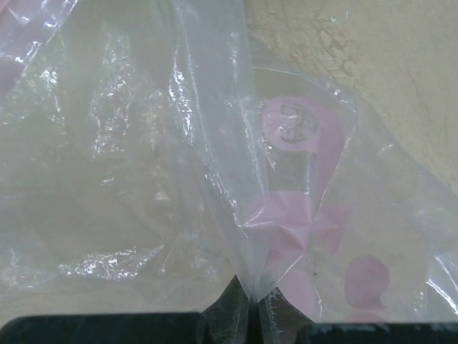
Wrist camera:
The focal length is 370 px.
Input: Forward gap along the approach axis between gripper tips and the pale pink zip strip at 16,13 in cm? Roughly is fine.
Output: It's 16 cm.
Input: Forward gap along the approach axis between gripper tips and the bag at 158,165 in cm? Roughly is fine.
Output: It's 10 cm.
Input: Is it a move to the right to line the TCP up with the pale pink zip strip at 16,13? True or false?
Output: False
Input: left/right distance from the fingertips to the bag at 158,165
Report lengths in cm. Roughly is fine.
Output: About 6 cm left.
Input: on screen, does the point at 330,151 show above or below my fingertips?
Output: In the shot, the point at 330,151 is above the fingertips.
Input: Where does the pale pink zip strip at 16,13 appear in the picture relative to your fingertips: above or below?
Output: In the picture, the pale pink zip strip at 16,13 is above the fingertips.
